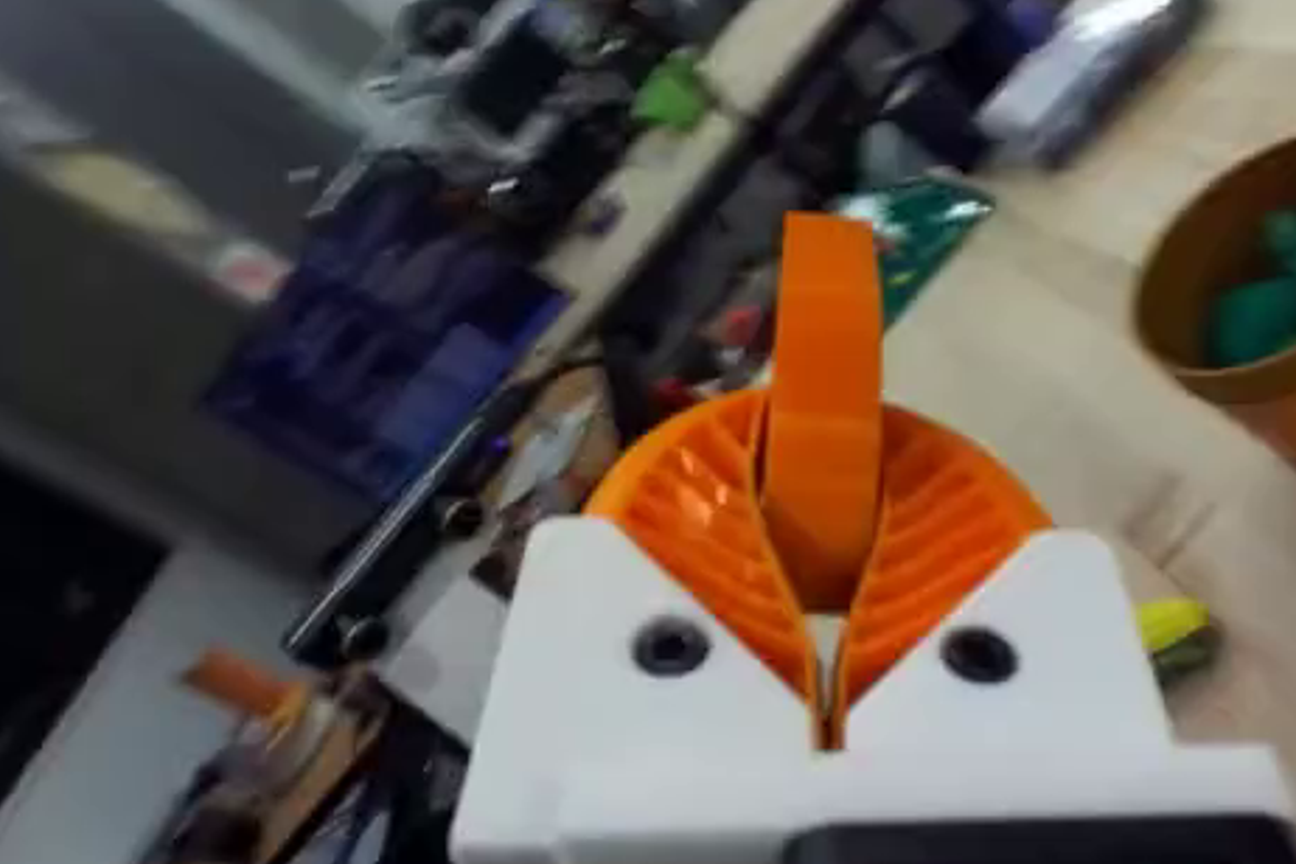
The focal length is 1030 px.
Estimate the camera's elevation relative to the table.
approximately 39.1cm
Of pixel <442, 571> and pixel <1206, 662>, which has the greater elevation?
pixel <442, 571>
